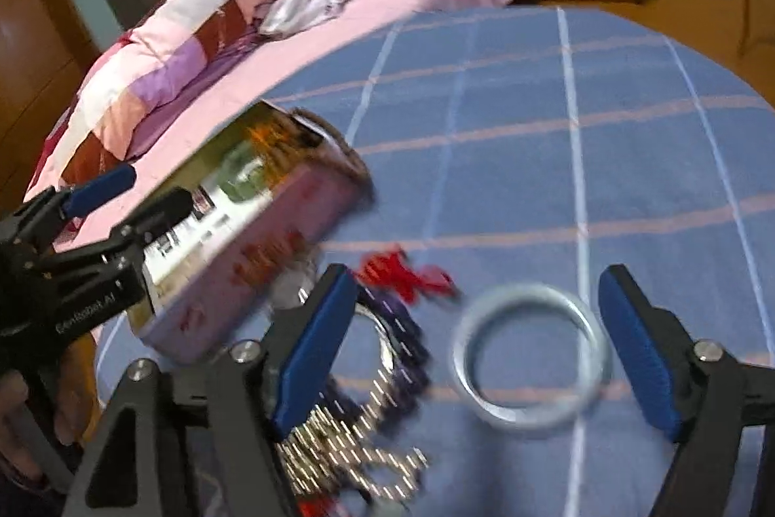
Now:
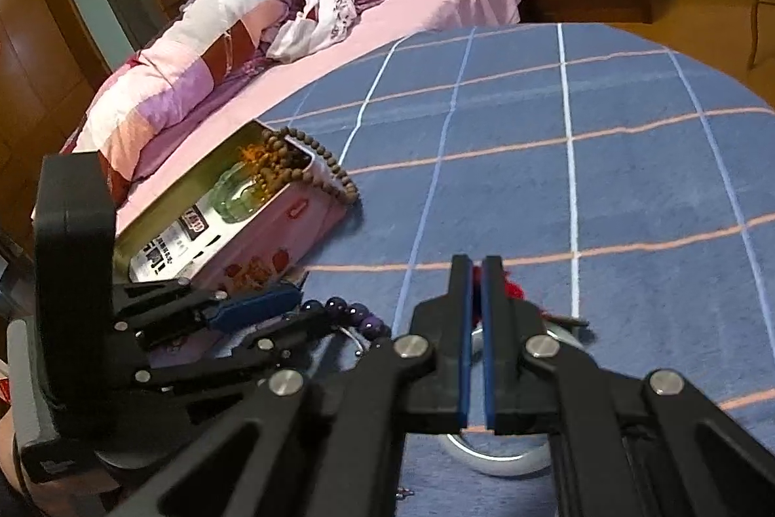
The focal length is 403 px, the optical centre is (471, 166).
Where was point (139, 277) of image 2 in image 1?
[147, 262]
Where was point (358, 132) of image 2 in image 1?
[366, 113]
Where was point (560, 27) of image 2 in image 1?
[561, 13]
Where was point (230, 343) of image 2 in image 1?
[247, 323]
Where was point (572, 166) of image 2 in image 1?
[578, 150]
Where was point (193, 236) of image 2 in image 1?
[200, 217]
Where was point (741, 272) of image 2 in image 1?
[734, 253]
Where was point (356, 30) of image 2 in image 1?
[349, 7]
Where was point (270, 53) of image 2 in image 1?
[262, 29]
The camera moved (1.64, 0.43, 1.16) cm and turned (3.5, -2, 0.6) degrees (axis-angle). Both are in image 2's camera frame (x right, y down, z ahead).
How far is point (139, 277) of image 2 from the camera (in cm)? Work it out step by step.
In image 1: (147, 262)
Lens distortion: too large to triangulate
Depth ≈ 26.4 cm
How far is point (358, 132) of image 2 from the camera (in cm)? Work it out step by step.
In image 1: (366, 113)
Lens distortion: small
Corrected for the turn = (366, 113) rotated by (-3.5, 2, -0.6) degrees = (381, 139)
Shift in x = 381 − 358 = 23 px
Pixels from centre = 381 − 471 = -90 px
Depth = (focal length × move right − pixels from centre × move ahead) / shift = (403 × 1.64 − (-90) × 1.16) / 23 = (660.92 − (-104.4)) / 23 = 765.32 / 23 = 33.3 cm
